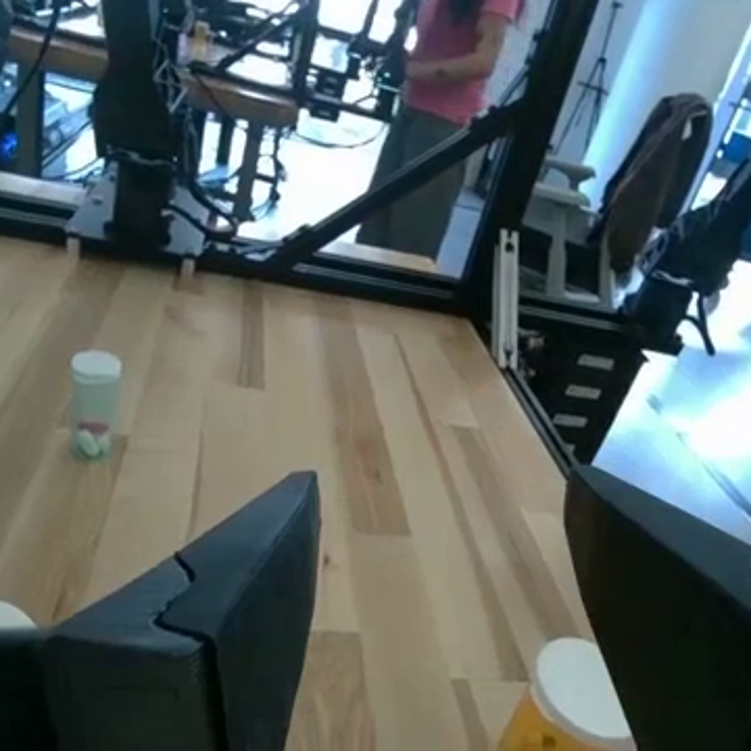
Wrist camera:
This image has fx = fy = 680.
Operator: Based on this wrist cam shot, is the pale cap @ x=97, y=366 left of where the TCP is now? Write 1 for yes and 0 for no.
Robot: 1
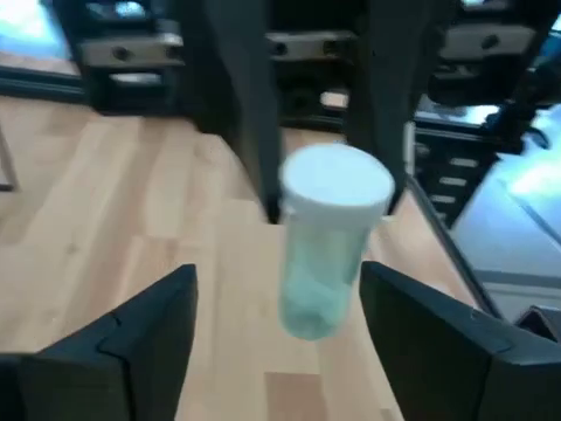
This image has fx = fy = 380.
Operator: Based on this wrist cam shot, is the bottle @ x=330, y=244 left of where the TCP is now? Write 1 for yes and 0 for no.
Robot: 0
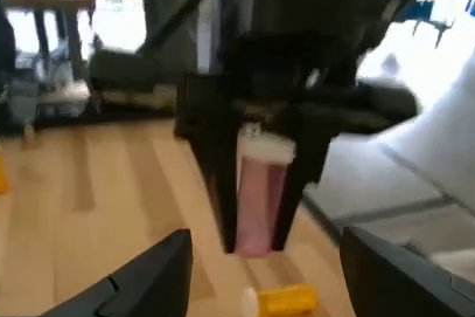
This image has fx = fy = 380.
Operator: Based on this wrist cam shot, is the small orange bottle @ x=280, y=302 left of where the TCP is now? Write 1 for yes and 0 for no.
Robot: 0
